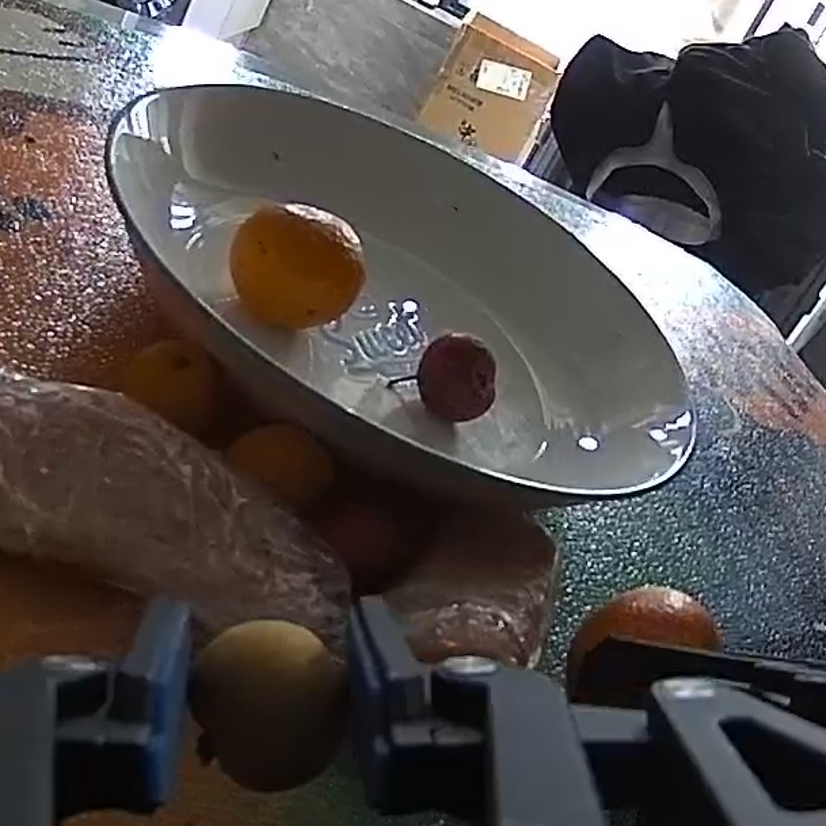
Q: Would the orange located at column 296, row 257 need a longer hook than the small yellow-brown fruit located at column 266, row 685 to pull it in to the camera?
A: yes
Q: If this scene were split into depth-ordered layers for compositing, would the layer for the orange located at column 296, row 257 sit below the layer for the small yellow-brown fruit located at column 266, row 685?
A: yes
